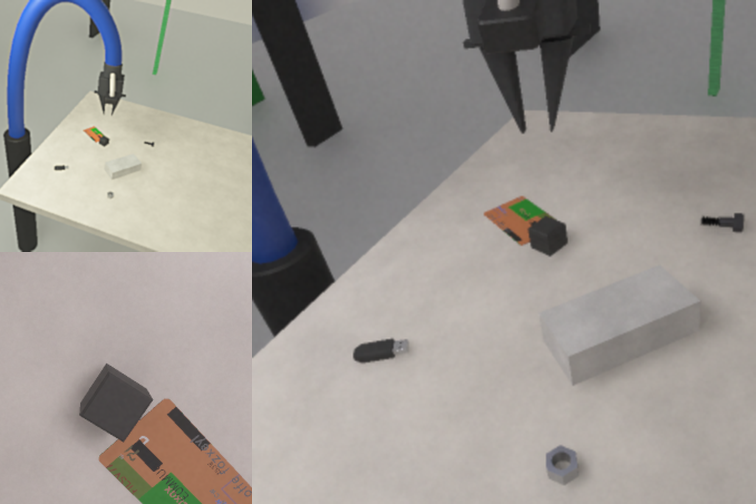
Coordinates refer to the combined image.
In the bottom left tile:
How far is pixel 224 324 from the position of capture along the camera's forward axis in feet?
0.726

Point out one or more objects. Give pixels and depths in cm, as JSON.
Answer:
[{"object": "card", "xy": [179, 474], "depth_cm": 23.6}, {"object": "cube", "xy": [115, 403], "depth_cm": 19.7}]

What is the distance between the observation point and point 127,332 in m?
0.217

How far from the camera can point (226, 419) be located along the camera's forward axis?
9.16 inches

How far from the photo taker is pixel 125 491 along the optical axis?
0.776 ft

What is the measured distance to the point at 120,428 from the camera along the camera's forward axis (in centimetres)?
20.0

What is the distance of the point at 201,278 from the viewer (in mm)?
215

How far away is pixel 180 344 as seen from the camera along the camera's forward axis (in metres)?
0.221

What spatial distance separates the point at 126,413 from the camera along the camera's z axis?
0.199 metres

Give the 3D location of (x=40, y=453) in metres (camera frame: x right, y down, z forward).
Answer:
(-0.049, 0.043, 0.227)
